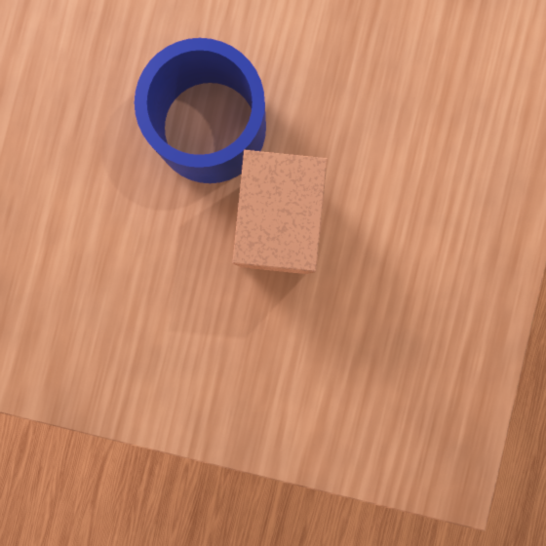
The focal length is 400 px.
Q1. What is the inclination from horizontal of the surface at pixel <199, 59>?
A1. 90°

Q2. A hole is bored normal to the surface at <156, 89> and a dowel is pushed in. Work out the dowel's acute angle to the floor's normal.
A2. 90°

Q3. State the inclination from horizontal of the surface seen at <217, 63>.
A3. 90°

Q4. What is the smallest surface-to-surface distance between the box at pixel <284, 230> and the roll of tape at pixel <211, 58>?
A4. 9 mm

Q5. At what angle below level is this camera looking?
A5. 89°

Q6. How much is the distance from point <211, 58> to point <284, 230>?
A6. 150 mm

